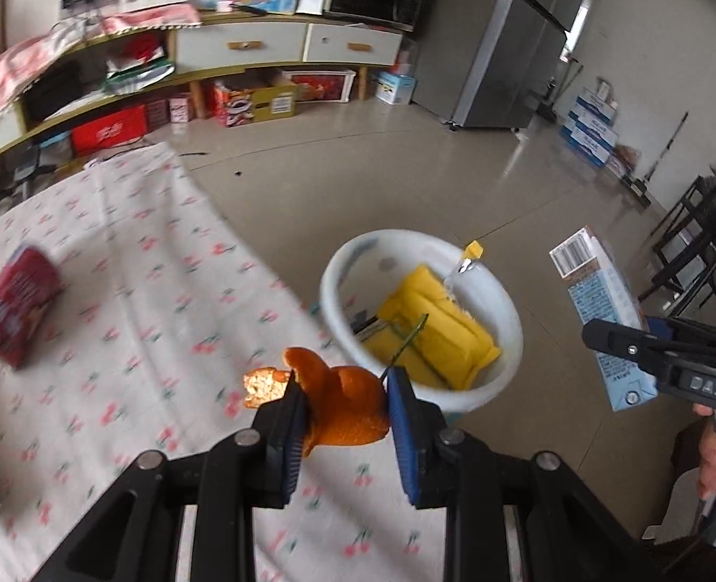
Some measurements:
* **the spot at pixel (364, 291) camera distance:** 14.3in
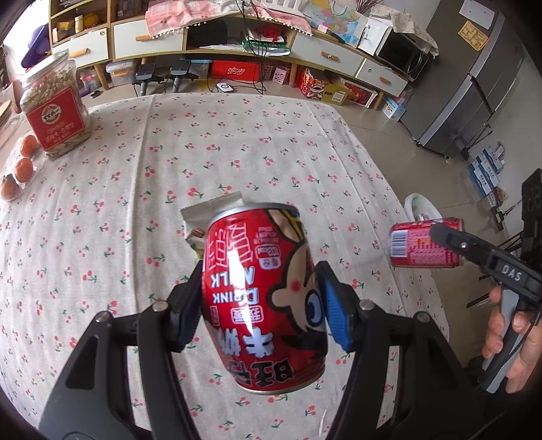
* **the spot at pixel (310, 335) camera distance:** 3.0in
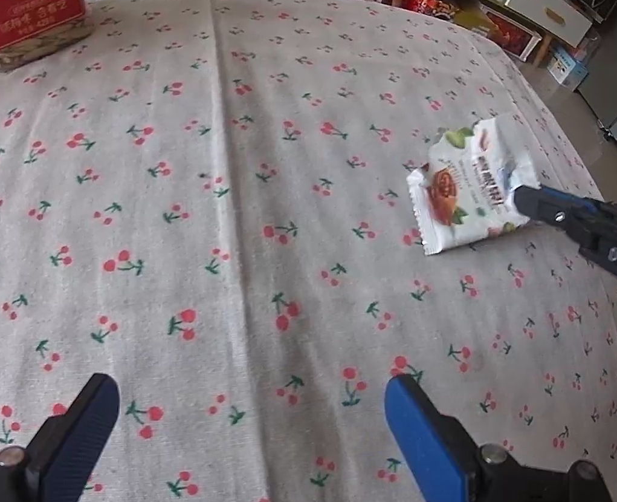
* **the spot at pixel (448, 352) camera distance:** 7.1in
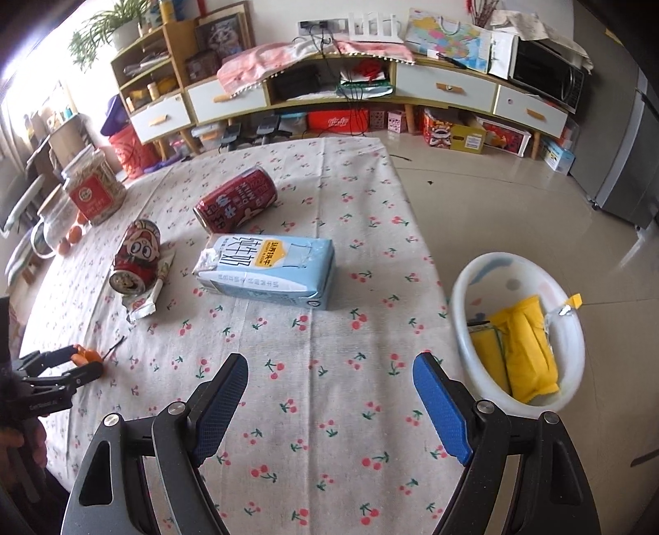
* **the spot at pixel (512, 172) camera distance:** 33.8in
